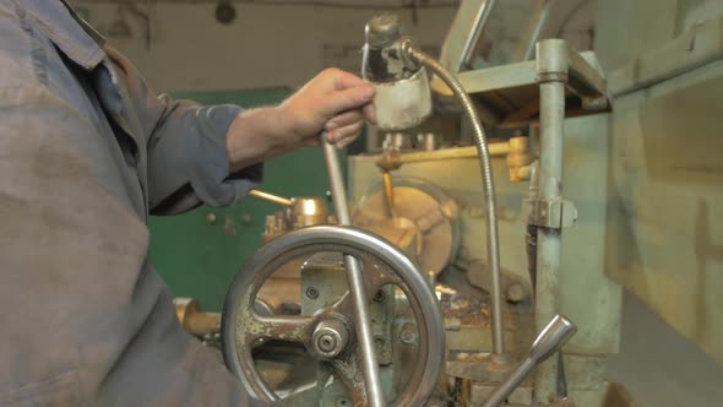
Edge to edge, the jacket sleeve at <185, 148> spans 0.158 meters.
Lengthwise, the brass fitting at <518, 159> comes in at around 0.075 meters.
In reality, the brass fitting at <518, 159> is 0.040 meters wide.
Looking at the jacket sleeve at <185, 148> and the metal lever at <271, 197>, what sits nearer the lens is the jacket sleeve.
